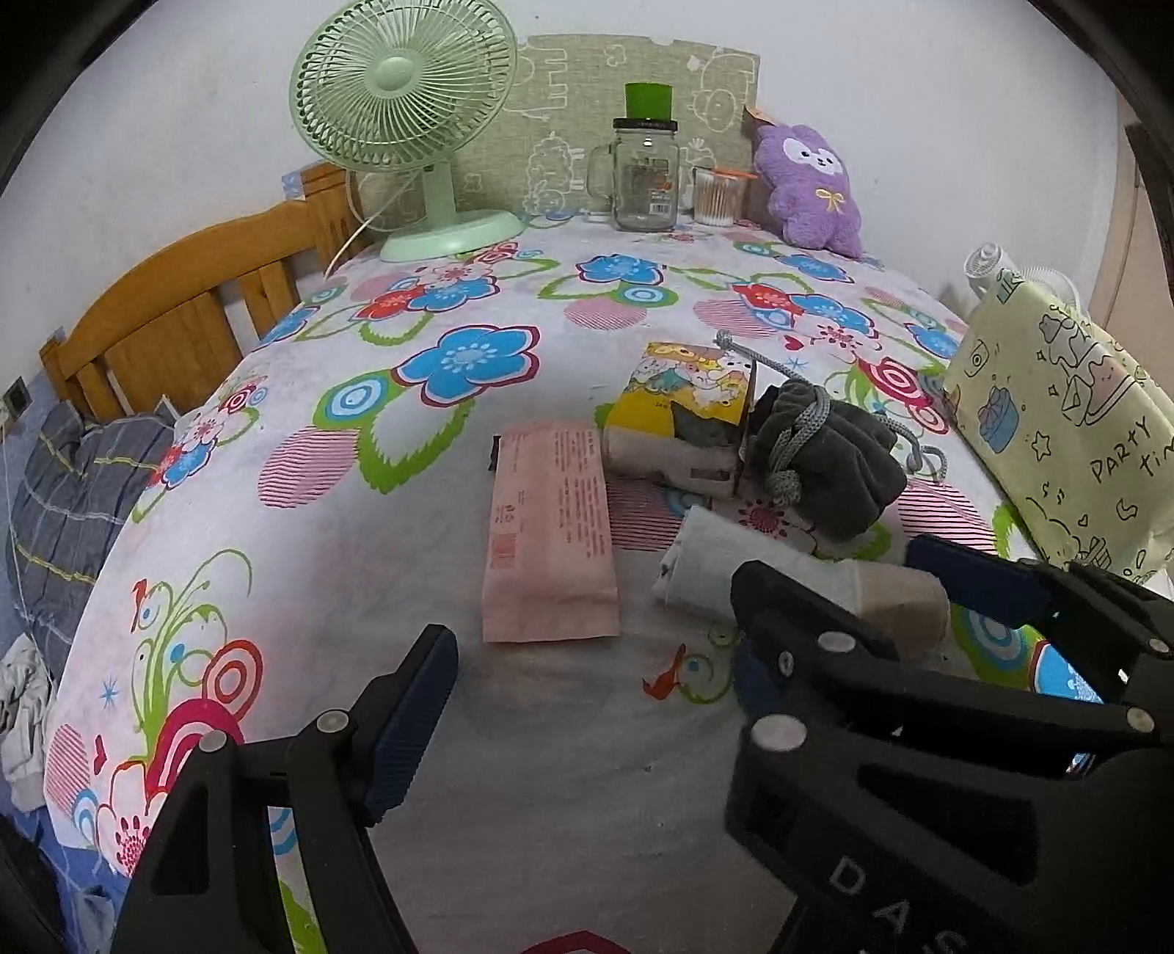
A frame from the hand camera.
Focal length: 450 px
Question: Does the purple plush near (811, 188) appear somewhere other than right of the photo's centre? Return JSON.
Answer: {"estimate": "no"}

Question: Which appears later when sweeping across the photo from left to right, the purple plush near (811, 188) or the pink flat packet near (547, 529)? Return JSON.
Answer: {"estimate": "the purple plush"}

